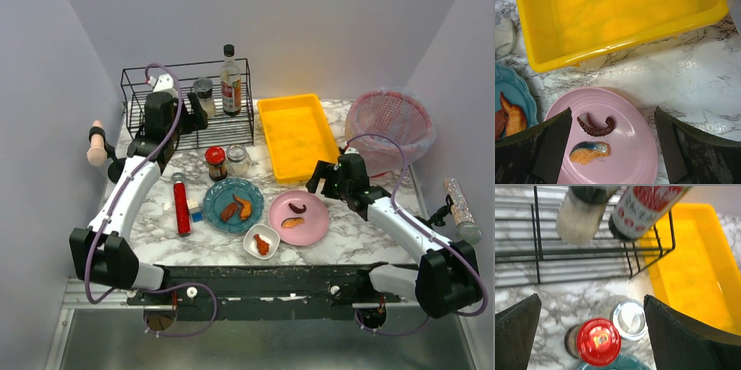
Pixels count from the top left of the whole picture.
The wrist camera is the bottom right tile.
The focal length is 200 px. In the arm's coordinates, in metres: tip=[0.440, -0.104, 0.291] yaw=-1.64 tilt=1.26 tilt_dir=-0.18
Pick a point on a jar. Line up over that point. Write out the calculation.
Jar: at (598, 341)
Going straight down, the gripper lands at: (551, 332)
Offset right in the picture ≈ 0.052 m
Offset up in the picture ≈ -0.023 m
Picture right, in the arm's axes = (cos(yaw), sin(yaw)) = (cos(-1.64), sin(-1.64)) = (-0.069, -0.998)
Picture up, in the arm's axes = (-sin(yaw), cos(yaw)) = (0.998, -0.069)
Move = offset right * picture right + offset up * picture up = 0.052 * (-0.069, -0.998) + (-0.023) * (0.998, -0.069) = (-0.027, -0.050) m
Target = tip + move = (0.440, -0.104) + (-0.027, -0.050) = (0.413, -0.154) m
Length of the move = sqrt((-0.027)^2 + (-0.050)^2) = 0.057 m
Lined up before moving (within 0.02 m)? 0.057 >= 0.02, so no
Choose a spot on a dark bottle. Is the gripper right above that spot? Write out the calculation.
Dark bottle: at (658, 189)
Going straight down, the gripper lands at: (551, 332)
Offset right in the picture ≈ 0.077 m
Offset up in the picture ≈ 0.133 m
Picture right, in the arm's axes = (cos(yaw), sin(yaw)) = (cos(-1.64), sin(-1.64)) = (-0.069, -0.998)
Picture up, in the arm's axes = (-sin(yaw), cos(yaw)) = (0.998, -0.069)
Move = offset right * picture right + offset up * picture up = 0.077 * (-0.069, -0.998) + 0.133 * (0.998, -0.069) = (0.127, -0.086) m
Target = tip + move = (0.440, -0.104) + (0.127, -0.086) = (0.567, -0.190) m
Length of the move = sqrt(0.127^2 + (-0.086)^2) = 0.153 m
Lined up (within 0.02 m)? 0.153 >= 0.02, so no
